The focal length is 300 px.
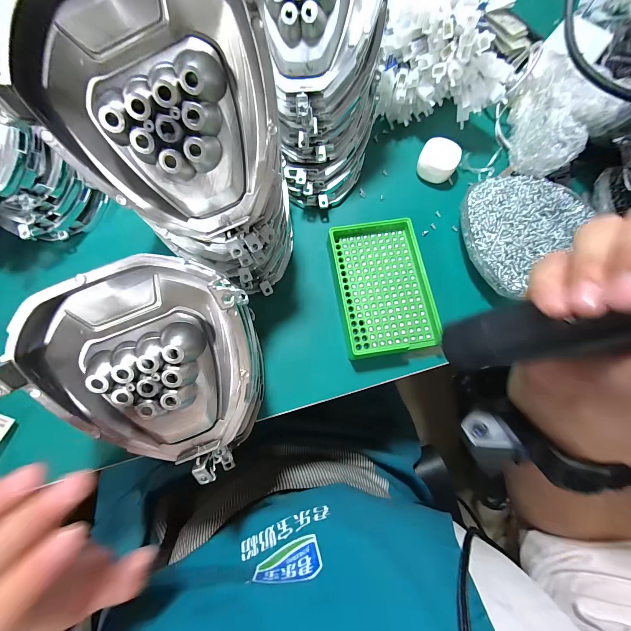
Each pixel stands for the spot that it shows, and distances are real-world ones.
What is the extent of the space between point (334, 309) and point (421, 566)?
0.739 ft

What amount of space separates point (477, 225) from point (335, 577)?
0.344 m

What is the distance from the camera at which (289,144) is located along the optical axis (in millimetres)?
303

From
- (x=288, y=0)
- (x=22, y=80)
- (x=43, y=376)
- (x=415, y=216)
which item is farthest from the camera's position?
(x=415, y=216)

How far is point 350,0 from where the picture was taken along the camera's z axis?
23.7 cm

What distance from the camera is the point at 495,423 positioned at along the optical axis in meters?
0.202

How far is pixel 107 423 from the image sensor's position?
20.1 cm

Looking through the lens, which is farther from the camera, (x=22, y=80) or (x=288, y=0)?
(x=288, y=0)

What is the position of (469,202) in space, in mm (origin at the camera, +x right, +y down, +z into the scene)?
(165, -121, 318)

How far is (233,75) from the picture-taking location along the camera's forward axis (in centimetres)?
17.0

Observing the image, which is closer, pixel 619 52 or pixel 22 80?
pixel 22 80

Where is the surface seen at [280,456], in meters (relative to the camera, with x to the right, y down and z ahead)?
(-0.054, 0.216, 0.457)

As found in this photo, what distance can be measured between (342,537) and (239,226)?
0.887ft

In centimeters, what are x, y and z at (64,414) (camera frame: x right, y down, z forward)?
(-16.2, 6.4, 19.2)

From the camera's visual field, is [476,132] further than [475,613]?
Yes

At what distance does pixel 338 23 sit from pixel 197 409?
314mm

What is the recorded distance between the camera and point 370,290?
309mm

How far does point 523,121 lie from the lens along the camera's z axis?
360mm

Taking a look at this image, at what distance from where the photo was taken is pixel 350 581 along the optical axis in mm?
227

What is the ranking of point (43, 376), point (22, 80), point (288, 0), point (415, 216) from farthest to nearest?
point (415, 216)
point (288, 0)
point (43, 376)
point (22, 80)

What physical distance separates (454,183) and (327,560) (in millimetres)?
418

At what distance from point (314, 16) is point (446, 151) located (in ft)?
0.642

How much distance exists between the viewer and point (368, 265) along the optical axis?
12.49 inches
